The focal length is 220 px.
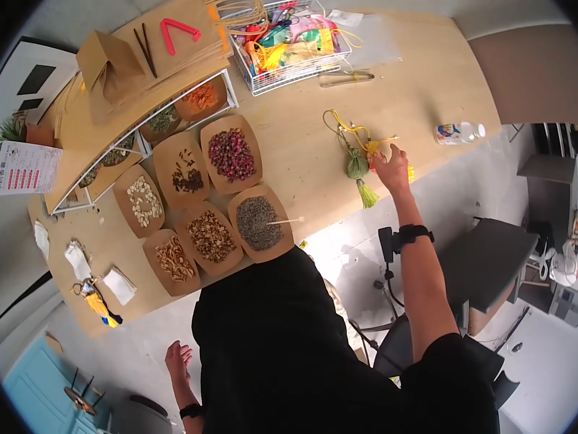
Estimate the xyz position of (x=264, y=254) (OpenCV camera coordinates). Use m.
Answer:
(-0.058, 0.090, 0.526)

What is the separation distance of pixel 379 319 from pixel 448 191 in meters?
1.31

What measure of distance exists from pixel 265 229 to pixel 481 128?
64.0 centimetres

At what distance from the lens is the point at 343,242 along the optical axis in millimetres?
2384

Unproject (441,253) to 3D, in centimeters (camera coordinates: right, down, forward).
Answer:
(151.6, 35.2, 181.1)

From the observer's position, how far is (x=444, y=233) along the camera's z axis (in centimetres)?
174.7

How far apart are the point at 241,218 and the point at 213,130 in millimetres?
218

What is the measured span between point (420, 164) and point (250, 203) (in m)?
0.50

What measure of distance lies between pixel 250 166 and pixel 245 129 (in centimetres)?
8.9

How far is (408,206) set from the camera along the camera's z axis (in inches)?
14.92

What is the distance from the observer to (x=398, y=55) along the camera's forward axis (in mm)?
496

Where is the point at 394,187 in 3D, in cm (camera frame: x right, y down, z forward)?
(21.6, -6.2, 41.9)

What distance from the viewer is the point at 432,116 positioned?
1.832 ft

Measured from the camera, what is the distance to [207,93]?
0.44 meters

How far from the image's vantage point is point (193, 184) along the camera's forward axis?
49.0 centimetres

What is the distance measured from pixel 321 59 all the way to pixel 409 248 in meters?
0.45

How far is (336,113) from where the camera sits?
1.674ft

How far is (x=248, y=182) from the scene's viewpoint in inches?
19.16
